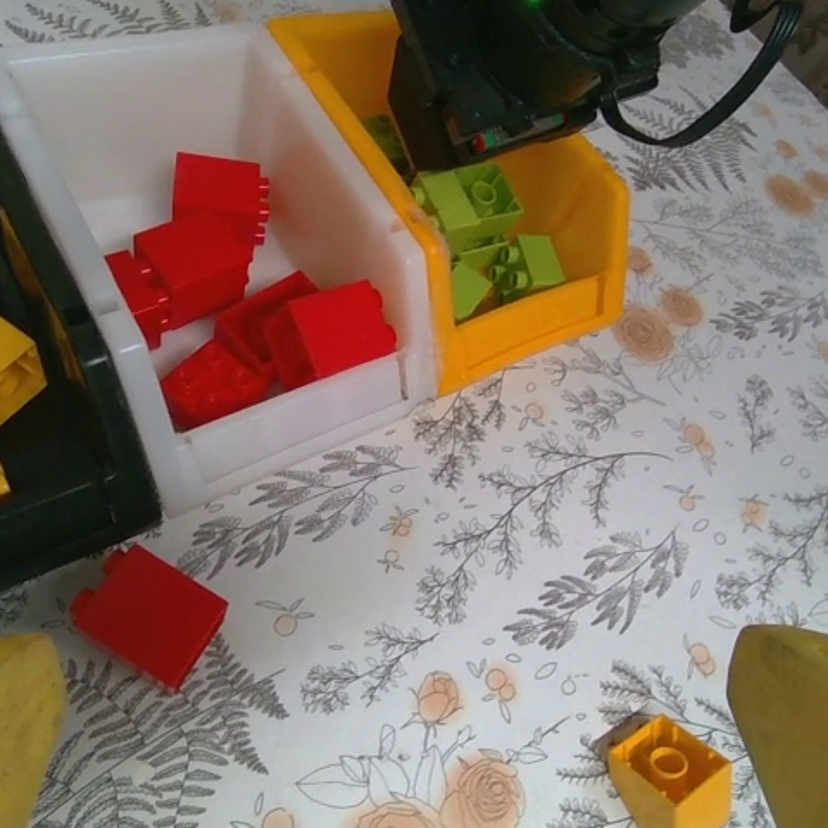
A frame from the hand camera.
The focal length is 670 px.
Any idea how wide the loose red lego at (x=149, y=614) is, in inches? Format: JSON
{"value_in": 1.6}

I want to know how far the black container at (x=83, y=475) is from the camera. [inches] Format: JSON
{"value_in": 8.6}

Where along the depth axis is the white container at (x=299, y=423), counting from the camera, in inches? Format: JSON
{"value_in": 10.0}

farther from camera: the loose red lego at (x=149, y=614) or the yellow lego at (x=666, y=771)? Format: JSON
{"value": "yellow lego"}

